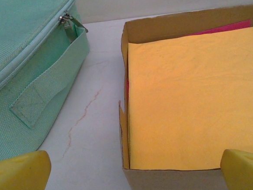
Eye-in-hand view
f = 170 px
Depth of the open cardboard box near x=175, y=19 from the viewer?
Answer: It's 24 cm away.
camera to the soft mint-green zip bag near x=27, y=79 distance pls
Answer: The camera is 16 cm from the soft mint-green zip bag near x=27, y=79.
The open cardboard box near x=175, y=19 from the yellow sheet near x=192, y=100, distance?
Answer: It comes to 13 cm.
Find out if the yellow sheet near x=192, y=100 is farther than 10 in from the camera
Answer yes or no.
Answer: No
